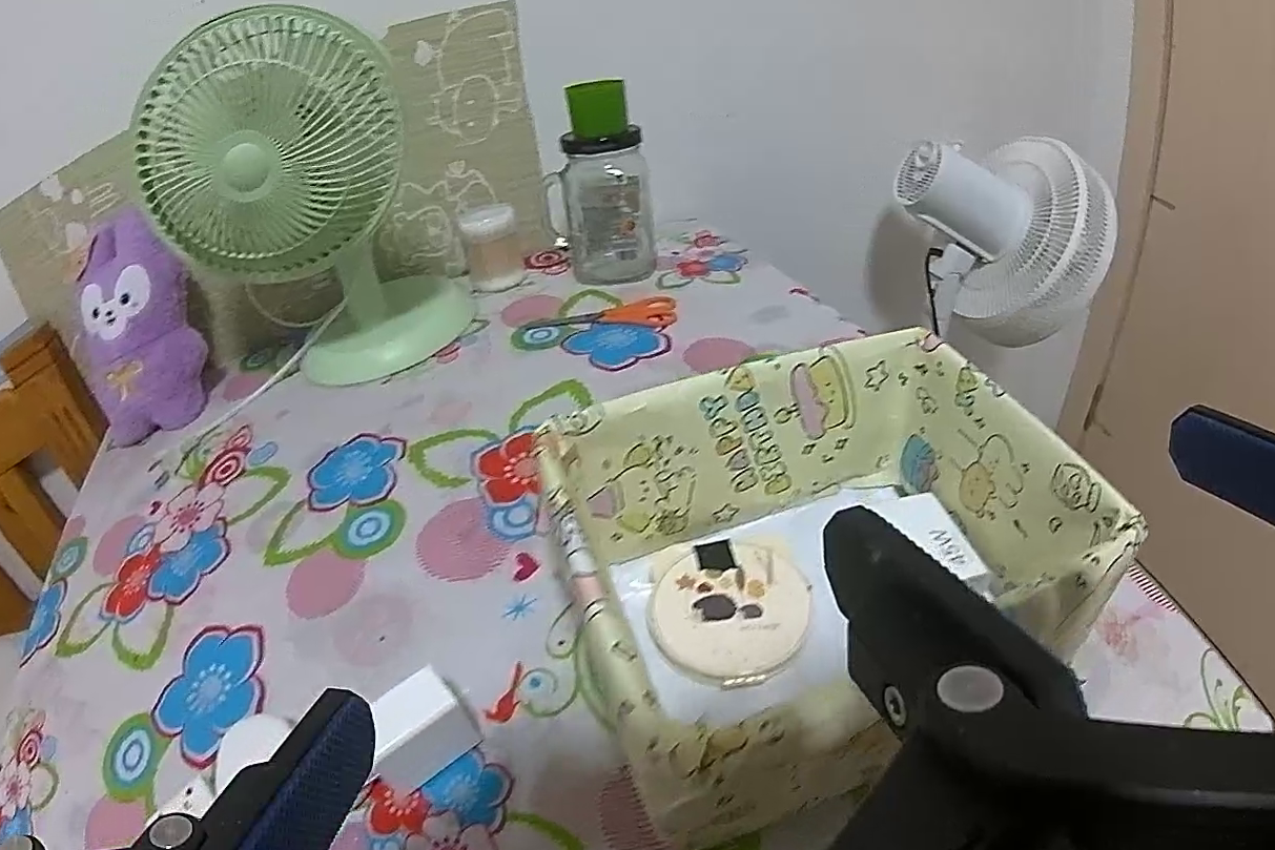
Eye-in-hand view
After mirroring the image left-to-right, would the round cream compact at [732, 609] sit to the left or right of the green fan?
left
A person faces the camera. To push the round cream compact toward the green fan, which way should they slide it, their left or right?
right
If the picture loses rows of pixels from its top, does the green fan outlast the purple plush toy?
no
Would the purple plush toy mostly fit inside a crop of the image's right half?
no
